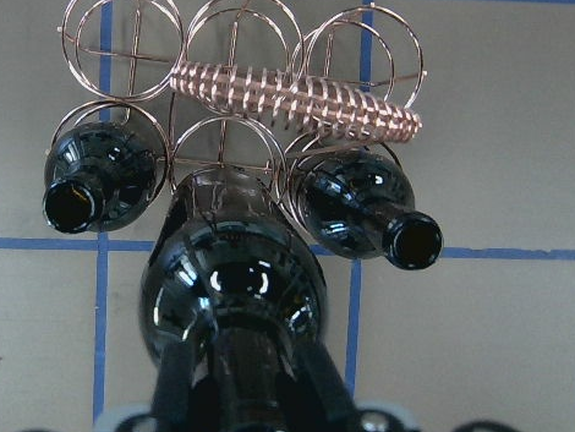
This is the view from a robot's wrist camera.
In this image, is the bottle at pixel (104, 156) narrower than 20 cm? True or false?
True
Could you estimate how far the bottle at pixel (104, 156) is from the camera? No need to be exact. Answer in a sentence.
I'd estimate 34 cm.
